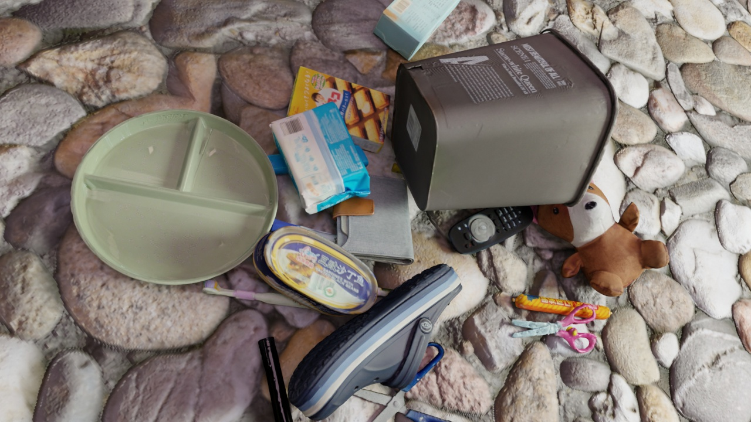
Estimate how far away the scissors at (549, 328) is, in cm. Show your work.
Opposite edges: (512, 336), (594, 335)
True size across the view ≈ 11.4 cm
Size in the image = sqrt((594 - 512)^2 + (336 - 335)^2) = 82 px
Focal length ≈ 540 px
Depth = focal length * true size / size in the image = 540 * 11.4 / 82 = 75.1 cm
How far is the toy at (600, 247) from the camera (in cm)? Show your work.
Opposite edges: (558, 203), (618, 296)
True size across the view ≈ 15.9 cm
Size in the image = sqrt((618 - 558)^2 + (296 - 203)^2) = 111 px
Depth = focal length * true size / size in the image = 540 * 15.9 / 111 = 77.4 cm
